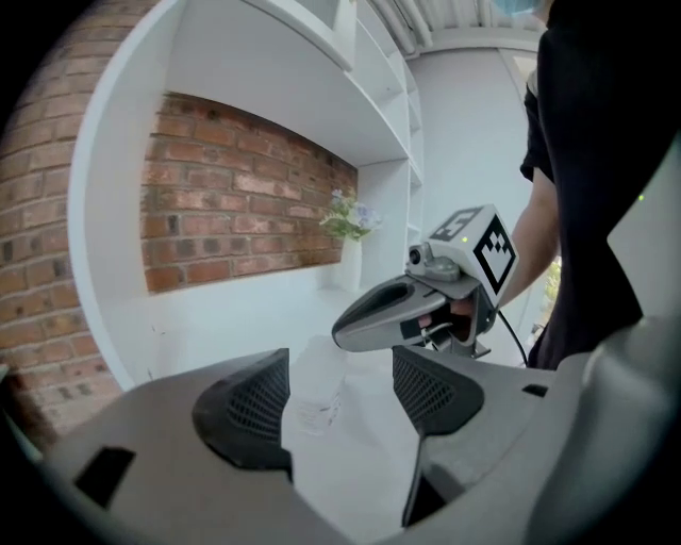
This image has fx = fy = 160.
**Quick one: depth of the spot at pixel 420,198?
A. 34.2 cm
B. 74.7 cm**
B

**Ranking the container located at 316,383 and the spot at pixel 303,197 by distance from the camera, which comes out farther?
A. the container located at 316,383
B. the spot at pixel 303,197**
B

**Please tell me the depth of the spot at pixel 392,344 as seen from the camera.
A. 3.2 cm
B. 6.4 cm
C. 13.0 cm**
C

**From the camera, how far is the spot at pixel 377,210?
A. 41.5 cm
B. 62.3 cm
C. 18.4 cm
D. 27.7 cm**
B

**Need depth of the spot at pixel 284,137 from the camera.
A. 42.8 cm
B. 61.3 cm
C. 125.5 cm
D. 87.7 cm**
A

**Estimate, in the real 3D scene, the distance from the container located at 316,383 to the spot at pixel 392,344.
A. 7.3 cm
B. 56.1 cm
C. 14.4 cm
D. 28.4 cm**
A

